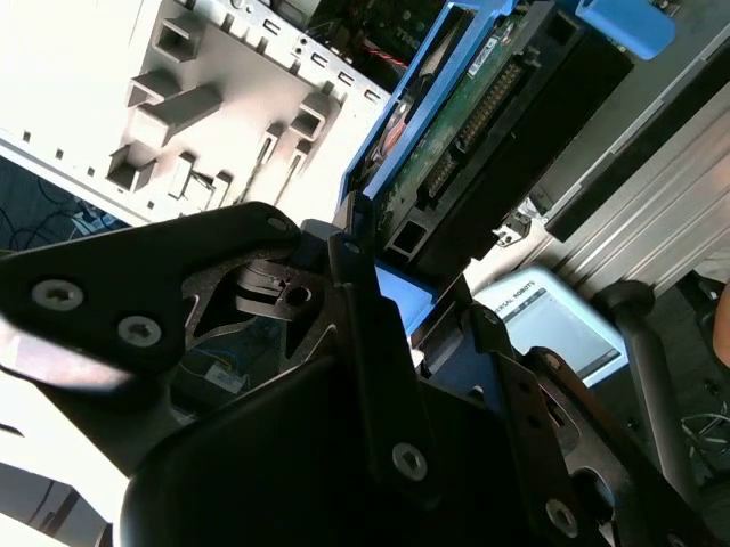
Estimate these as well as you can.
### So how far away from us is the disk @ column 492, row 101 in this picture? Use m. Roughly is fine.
0.12

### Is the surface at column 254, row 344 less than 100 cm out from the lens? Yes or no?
No.

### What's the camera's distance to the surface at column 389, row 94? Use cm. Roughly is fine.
32

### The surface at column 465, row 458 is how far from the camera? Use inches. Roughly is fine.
3

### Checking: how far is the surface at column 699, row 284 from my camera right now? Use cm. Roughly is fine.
90

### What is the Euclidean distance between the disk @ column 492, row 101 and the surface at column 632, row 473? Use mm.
93

